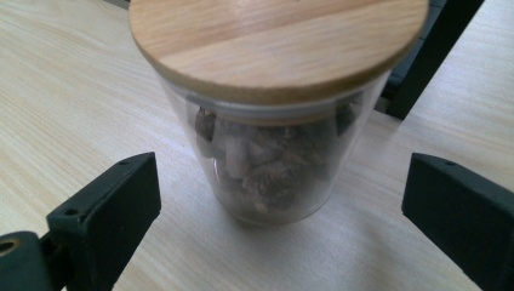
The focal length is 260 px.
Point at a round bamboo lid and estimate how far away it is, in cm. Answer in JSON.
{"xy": [252, 51], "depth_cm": 4.9}
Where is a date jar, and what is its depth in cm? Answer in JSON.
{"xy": [272, 67], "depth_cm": 4.7}
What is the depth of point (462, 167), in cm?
7.4
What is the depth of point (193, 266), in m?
0.110
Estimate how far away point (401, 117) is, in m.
0.143
